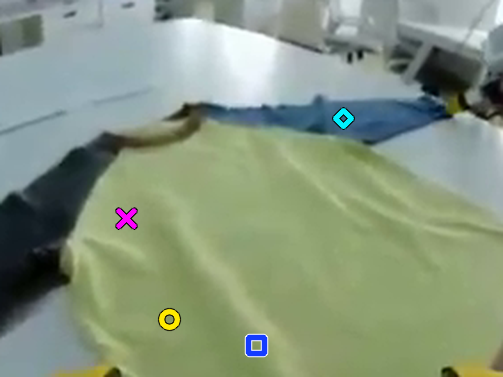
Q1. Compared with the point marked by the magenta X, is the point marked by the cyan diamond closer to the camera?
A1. no

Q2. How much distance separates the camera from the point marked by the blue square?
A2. ~0.203 m

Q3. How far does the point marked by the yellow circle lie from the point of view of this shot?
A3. ~0.217 m

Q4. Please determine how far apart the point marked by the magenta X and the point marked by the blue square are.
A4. ~0.154 m

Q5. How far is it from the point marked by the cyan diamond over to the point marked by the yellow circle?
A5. ~0.378 m

